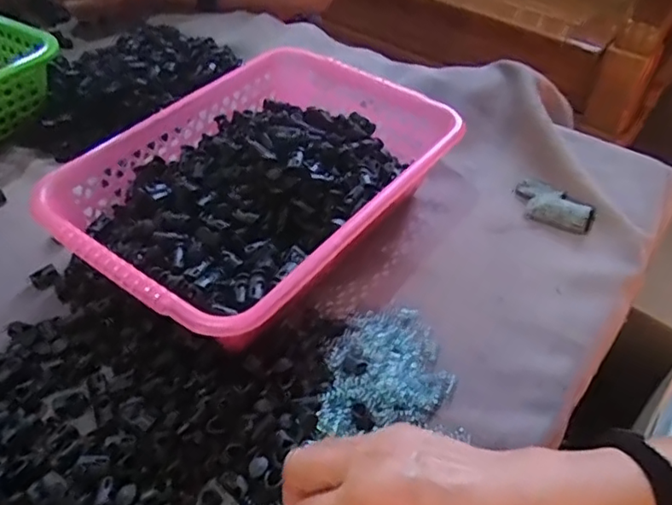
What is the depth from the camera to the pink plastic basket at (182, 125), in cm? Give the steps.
Edges: (32, 210), (463, 122)
Actual size across the line of sight ≈ 37.2 cm
Size in the image = √((463 - 32)² + (210 - 122)²) = 440 px
Focal length ≈ 590 px
Depth = focal length × actual size / size in the image = 590 × 37.2 / 440 = 49.9 cm
